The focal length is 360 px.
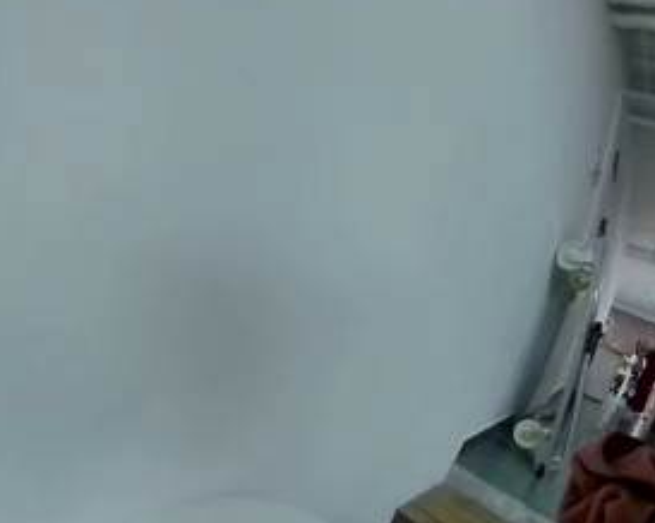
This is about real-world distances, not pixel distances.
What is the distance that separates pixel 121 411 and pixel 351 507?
64.5 cm

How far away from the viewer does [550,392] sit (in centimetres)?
217.5

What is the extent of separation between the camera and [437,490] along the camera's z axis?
110.1 centimetres

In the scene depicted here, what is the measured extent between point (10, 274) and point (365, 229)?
45.3 centimetres

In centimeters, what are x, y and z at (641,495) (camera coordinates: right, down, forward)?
(16.8, 10.6, 12.4)

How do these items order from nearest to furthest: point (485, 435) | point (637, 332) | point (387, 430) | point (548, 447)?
point (387, 430), point (548, 447), point (485, 435), point (637, 332)

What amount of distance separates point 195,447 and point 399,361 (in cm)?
45.8

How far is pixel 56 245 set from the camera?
28.5 centimetres

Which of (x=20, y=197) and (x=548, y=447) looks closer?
(x=20, y=197)

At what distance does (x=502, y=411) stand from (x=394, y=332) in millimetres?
1231

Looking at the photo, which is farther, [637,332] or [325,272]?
[637,332]

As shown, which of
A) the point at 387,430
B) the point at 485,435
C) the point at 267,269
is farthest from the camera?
the point at 485,435

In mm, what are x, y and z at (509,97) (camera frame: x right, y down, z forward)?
(427, -419, 852)

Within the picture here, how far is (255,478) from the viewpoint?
0.488m

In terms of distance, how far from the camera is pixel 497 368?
4.165 ft

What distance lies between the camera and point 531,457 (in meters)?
1.303

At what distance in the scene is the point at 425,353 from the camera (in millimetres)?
805

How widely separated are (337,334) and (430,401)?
1.595ft

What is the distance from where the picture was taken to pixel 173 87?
342mm

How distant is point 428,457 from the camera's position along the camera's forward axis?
994 millimetres

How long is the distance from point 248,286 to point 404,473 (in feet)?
2.651

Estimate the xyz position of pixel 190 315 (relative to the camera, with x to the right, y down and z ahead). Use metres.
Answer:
(-0.151, 0.054, 0.387)

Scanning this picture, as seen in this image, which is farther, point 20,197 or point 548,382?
point 548,382
